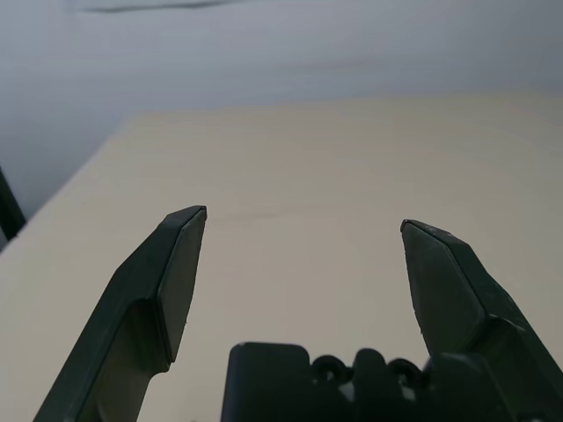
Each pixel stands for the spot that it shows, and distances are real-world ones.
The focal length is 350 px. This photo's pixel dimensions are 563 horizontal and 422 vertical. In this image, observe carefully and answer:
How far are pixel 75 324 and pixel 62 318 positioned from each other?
1.9cm

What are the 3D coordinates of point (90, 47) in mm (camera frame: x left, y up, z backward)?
(463, 399, -842)

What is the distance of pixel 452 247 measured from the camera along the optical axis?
9.4cm

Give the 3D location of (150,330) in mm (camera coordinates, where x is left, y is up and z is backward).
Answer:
(30, -27, -80)

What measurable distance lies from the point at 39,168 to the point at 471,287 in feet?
3.96

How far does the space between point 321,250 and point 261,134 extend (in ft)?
1.42

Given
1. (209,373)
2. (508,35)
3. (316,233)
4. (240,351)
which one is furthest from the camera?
(508,35)

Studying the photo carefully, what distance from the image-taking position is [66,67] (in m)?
0.87

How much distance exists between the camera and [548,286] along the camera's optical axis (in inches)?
12.08

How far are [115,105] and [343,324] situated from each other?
0.87 m

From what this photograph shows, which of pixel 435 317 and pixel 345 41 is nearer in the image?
pixel 435 317

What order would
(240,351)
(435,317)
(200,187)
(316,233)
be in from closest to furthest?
(240,351) → (435,317) → (316,233) → (200,187)

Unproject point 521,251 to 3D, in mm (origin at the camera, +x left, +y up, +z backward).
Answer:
(-245, -40, -350)

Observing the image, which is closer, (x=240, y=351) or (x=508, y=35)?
(x=240, y=351)

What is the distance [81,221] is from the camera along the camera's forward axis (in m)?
0.50

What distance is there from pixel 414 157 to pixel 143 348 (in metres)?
0.57

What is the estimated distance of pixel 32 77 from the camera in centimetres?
88.2

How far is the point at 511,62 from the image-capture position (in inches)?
33.16

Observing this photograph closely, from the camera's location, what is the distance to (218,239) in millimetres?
424

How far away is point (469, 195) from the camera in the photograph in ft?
1.49

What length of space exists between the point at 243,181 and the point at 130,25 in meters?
0.55

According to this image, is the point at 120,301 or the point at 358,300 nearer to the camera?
the point at 120,301

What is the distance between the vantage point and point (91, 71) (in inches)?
34.28
